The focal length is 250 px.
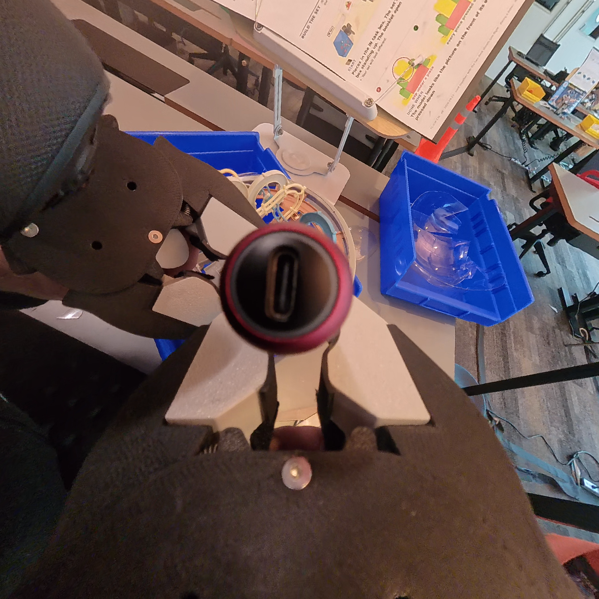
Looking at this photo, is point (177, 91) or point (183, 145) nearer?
point (183, 145)

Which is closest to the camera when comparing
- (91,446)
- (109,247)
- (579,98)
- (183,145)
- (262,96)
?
(109,247)

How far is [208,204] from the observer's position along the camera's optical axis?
0.135m

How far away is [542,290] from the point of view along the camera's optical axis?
2.401 m

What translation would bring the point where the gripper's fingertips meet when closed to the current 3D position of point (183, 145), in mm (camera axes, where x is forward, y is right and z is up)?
(177, -152, 187)

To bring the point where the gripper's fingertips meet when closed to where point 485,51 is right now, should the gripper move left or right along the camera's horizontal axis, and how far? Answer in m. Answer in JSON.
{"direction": "right", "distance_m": 0.246}

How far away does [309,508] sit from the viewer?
4.5 centimetres

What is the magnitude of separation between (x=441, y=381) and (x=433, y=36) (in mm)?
486

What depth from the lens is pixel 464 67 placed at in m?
0.341

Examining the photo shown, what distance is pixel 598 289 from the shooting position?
2.725 m

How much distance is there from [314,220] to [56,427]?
29.2 cm

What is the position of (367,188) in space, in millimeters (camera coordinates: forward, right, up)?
(569, 154, 252)

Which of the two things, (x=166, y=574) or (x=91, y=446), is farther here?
(x=91, y=446)

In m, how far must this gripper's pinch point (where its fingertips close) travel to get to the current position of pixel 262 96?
2.301

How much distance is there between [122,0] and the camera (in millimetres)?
1502

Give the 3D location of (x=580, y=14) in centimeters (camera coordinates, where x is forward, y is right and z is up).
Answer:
(428.6, 478.7, 485.6)

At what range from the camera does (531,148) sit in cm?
426.2

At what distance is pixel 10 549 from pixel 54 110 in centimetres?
22.2

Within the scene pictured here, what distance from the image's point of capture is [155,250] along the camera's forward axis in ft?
0.396

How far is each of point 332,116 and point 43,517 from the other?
1662 millimetres

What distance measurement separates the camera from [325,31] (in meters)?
0.345

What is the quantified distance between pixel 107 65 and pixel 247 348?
71.9cm

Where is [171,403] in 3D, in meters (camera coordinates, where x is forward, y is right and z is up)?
(0.066, -0.034, -0.027)

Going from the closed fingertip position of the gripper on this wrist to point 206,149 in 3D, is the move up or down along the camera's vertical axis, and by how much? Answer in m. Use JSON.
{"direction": "up", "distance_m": 0.192}

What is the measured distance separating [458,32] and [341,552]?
0.537 m

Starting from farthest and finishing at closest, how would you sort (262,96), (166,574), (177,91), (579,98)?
1. (579,98)
2. (262,96)
3. (177,91)
4. (166,574)

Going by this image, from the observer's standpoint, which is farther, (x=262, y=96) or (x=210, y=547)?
(x=262, y=96)
